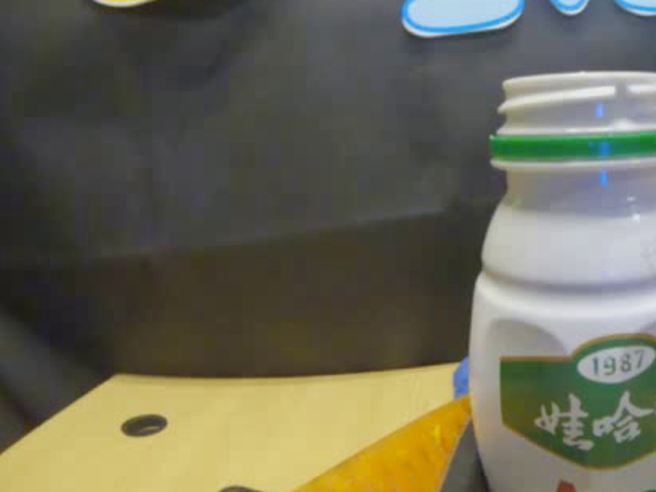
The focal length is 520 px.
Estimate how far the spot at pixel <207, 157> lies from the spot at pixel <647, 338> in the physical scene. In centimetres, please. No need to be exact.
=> Around 51 cm.
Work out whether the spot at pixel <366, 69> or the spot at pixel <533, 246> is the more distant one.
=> The spot at pixel <366, 69>.
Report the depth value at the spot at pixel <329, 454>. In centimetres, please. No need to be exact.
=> Around 41 cm.
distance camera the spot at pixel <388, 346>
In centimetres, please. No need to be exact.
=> Around 55 cm.
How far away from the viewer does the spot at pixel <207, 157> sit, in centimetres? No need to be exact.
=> Around 53 cm.
